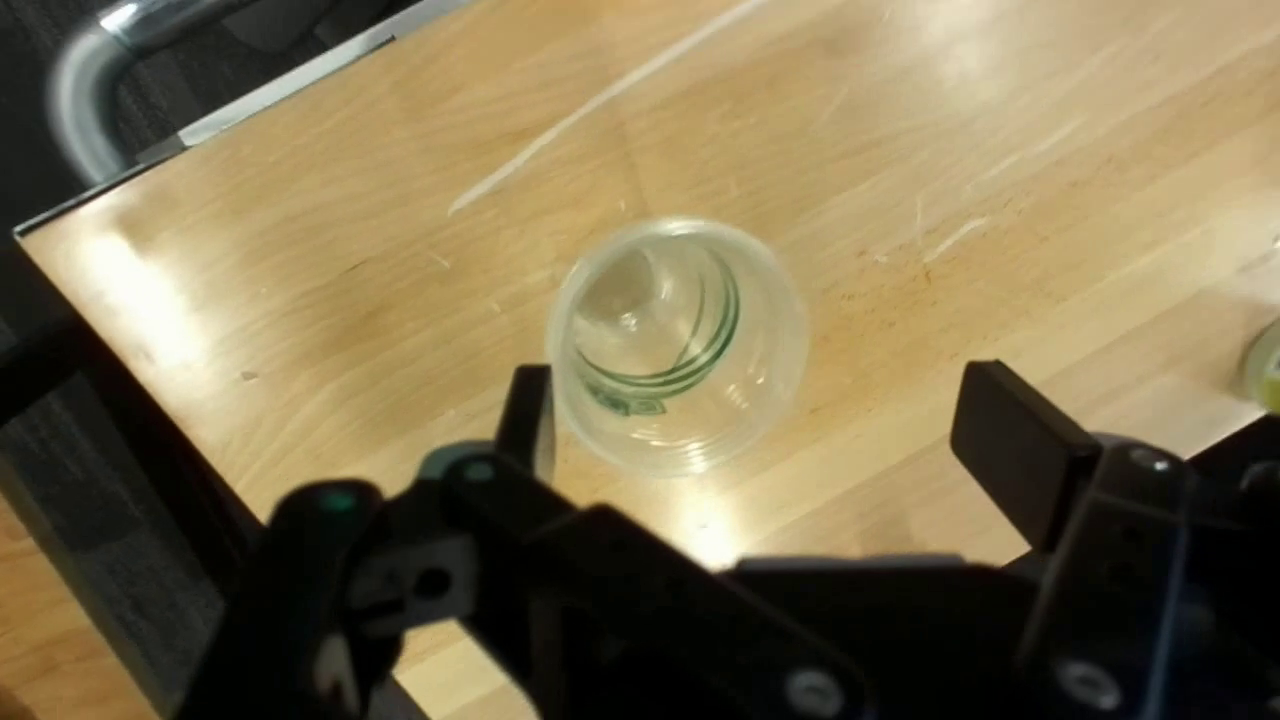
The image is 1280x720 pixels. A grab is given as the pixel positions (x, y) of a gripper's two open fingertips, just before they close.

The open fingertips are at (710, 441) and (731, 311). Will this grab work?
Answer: No

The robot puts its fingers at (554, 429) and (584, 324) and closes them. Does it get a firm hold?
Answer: No

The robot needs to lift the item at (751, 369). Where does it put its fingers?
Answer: [[566, 437], [652, 366]]

